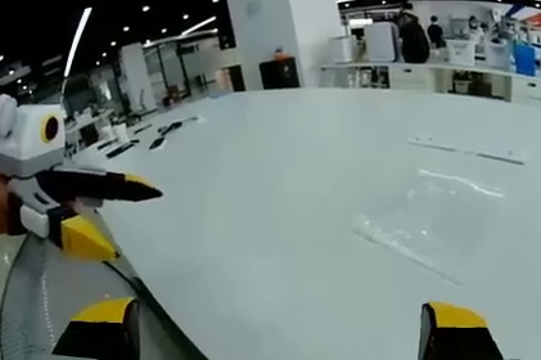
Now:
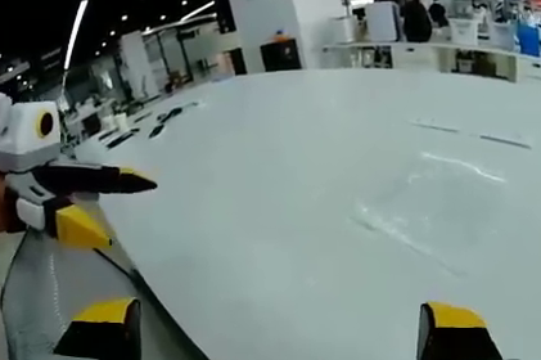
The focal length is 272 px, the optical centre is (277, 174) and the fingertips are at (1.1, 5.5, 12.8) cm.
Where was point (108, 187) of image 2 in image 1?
[113, 194]
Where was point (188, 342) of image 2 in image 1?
[186, 342]
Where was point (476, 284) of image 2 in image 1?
[474, 292]
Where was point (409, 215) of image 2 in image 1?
[408, 228]
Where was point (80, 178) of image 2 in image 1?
[85, 184]
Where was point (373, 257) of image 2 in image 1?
[373, 268]
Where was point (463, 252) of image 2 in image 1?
[462, 263]
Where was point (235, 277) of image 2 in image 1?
[238, 286]
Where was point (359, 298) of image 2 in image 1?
[360, 308]
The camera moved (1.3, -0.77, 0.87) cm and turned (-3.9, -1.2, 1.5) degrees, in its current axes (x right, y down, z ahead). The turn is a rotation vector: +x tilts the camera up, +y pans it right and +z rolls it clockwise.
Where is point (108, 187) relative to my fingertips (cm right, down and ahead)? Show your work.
Same point in image 1: (113, 194)
Lens distortion: too large to triangulate
Depth by eye ≈ 26.4 cm
Right of the camera ≈ -19.0 cm
Down from the camera ≈ 1.5 cm
Offset = (right, down, depth) - fingertips = (-19.0, 1.5, 26.4) - (1.1, 5.5, 12.8) = (-20.1, -4.0, 13.6) cm
Would the fingertips close on that exact spot? no
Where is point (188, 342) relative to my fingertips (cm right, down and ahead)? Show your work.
Same point in image 1: (186, 342)
Lens distortion: too large to triangulate
Depth by eye ≈ 23.4 cm
Right of the camera ≈ -9.3 cm
Down from the camera ≈ 17.7 cm
Offset = (right, down, depth) - fingertips = (-9.3, 17.7, 23.4) - (1.1, 5.5, 12.8) = (-10.4, 12.2, 10.6) cm
Would the fingertips close on that exact spot? no
